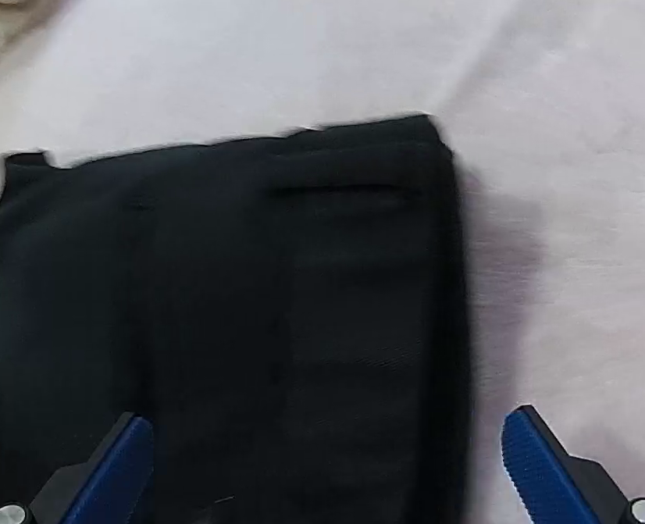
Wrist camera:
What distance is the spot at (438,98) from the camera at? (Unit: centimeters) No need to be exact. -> 19 cm
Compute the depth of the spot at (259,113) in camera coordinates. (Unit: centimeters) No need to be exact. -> 24 cm
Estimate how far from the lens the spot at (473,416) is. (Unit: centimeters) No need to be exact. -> 15 cm
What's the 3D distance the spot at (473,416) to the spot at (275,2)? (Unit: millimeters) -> 243 mm
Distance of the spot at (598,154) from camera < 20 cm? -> yes
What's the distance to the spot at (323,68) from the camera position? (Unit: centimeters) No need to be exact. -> 23 cm
